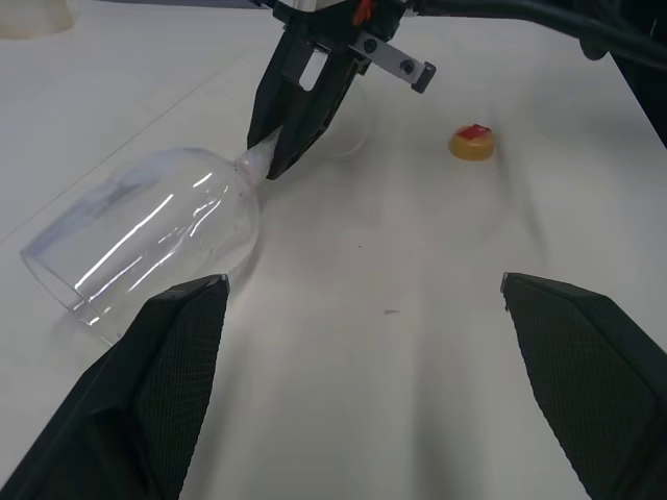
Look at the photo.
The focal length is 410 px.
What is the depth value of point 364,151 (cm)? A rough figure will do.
approximately 32 centimeters

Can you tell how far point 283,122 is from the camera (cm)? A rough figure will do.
approximately 22 centimeters

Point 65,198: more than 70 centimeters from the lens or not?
no

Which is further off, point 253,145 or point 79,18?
point 79,18

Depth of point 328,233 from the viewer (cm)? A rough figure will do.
approximately 25 centimeters

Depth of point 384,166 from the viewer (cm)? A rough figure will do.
approximately 30 centimeters

